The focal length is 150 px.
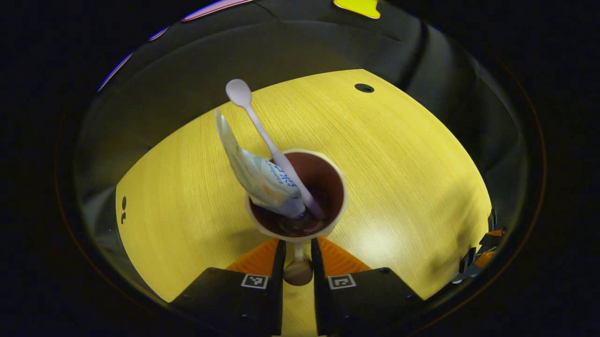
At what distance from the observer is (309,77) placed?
1.141ft

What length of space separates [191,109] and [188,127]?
59 millimetres

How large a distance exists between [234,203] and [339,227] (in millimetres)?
164

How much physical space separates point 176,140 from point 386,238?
19.72 inches

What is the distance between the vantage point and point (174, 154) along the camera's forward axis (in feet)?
0.864

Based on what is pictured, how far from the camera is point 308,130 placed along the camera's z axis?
26.7cm

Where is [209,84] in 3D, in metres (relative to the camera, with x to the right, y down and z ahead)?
(-0.192, -0.216, 0.225)

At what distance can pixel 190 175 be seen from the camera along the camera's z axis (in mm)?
239

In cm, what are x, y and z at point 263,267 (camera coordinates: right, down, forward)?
(-2.5, 7.4, 8.3)

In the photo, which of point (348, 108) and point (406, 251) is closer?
point (406, 251)

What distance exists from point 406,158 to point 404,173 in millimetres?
40

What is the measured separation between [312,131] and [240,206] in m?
0.193

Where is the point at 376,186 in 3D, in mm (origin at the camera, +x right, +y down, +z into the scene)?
(125, 25, 218)

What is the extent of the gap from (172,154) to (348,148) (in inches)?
15.35

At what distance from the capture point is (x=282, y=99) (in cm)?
30.9

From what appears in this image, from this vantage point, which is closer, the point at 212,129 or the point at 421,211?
the point at 421,211

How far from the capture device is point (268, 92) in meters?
0.322

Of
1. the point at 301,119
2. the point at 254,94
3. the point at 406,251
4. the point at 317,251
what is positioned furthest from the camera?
the point at 254,94

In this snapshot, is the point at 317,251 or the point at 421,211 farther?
the point at 421,211

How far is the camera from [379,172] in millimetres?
228

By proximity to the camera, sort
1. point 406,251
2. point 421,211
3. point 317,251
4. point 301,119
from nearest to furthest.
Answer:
point 317,251 → point 406,251 → point 421,211 → point 301,119

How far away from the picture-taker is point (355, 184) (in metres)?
0.222

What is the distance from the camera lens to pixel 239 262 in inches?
3.33
